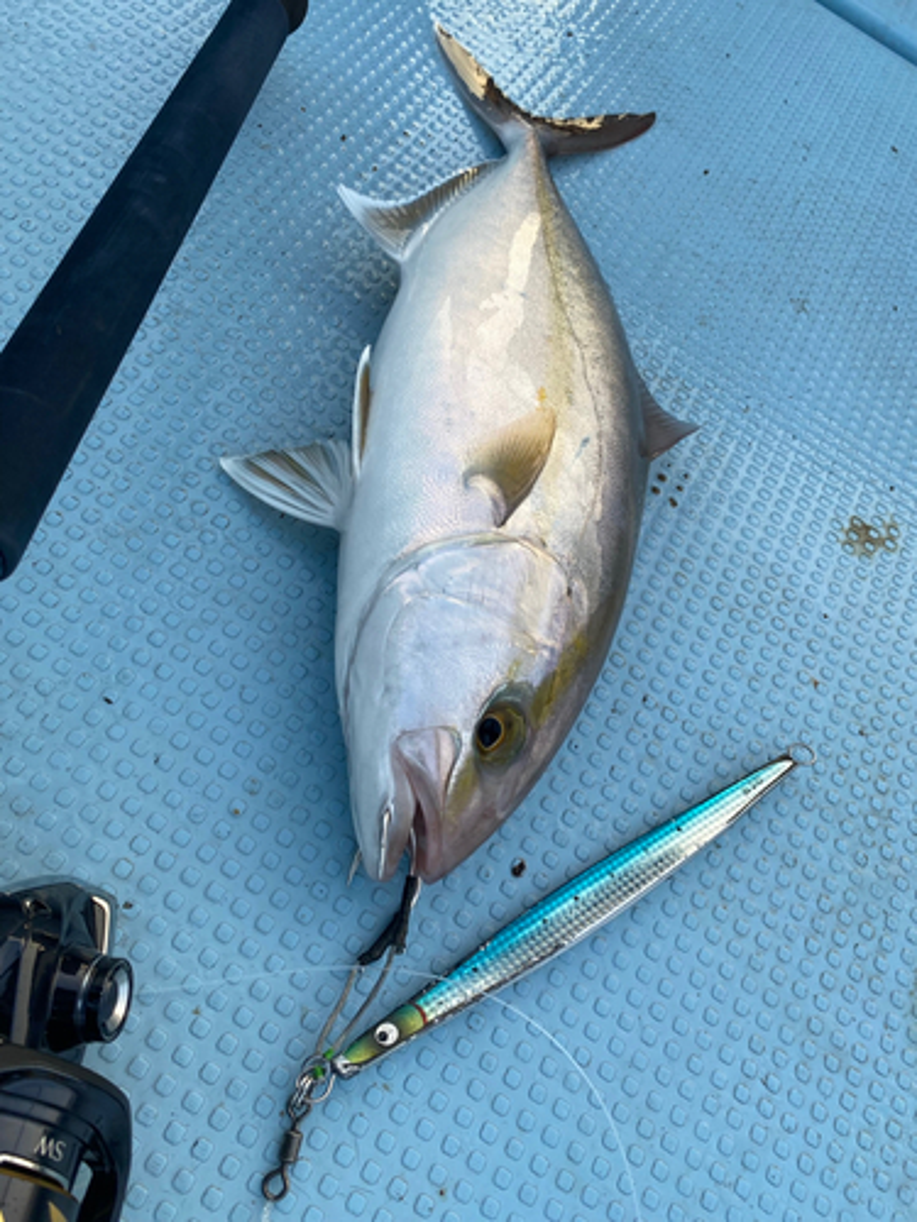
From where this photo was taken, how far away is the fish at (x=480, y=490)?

Around 461 mm.

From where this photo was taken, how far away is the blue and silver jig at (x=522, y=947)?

Around 465 mm.

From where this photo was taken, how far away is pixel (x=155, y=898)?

Around 447 mm.

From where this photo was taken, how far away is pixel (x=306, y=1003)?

Around 445 mm.

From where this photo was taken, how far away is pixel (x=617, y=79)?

Around 689 mm.

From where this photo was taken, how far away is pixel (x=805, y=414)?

Around 642 mm.

